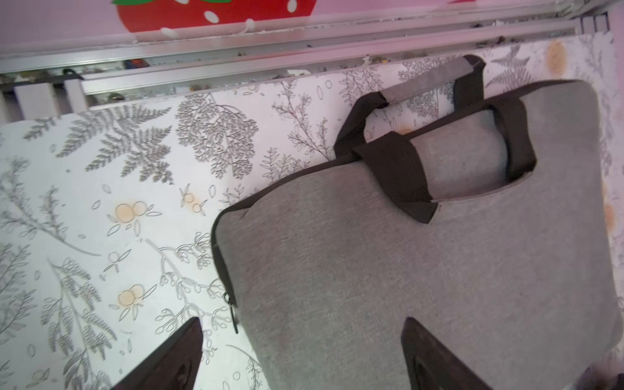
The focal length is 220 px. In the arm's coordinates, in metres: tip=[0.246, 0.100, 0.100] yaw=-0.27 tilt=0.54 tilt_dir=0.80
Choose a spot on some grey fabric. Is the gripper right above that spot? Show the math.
Grey fabric: at (499, 274)
Going straight down, the gripper lands at: (282, 280)
Error right in the picture ≈ 0.181 m
Error up in the picture ≈ -0.007 m (as if seen from straight overhead; perspective puts the point's pixel above the landing spot)
Picture right, in the arm's axes = (cos(yaw), sin(yaw)) = (cos(-0.27), sin(-0.27)) = (0.964, -0.267)
Picture up, in the arm's axes = (-sin(yaw), cos(yaw)) = (0.267, 0.964)
Move = error right * picture right + error up * picture up = 0.181 * (0.964, -0.267) + (-0.007) * (0.267, 0.964) = (0.173, -0.055) m
Goal = tip + move = (0.246, 0.100) + (0.173, -0.055) = (0.419, 0.045) m
Distance to move = sqrt(0.173^2 + (-0.055)^2) = 0.182 m
Lined up (within 0.02 m)? 0.182 >= 0.02, so no
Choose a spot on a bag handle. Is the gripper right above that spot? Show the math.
Bag handle: at (462, 69)
Going straight down, the gripper lands at: (282, 280)
Error right in the picture ≈ 0.179 m
Error up in the picture ≈ 0.170 m
Picture right, in the arm's axes = (cos(yaw), sin(yaw)) = (cos(-0.27), sin(-0.27)) = (0.964, -0.267)
Picture up, in the arm's axes = (-sin(yaw), cos(yaw)) = (0.267, 0.964)
Move = error right * picture right + error up * picture up = 0.179 * (0.964, -0.267) + 0.170 * (0.267, 0.964) = (0.218, 0.116) m
Goal = tip + move = (0.246, 0.100) + (0.218, 0.116) = (0.464, 0.216) m
Distance to move = sqrt(0.218^2 + 0.116^2) = 0.247 m
Lined up (within 0.02 m)? 0.247 >= 0.02, so no
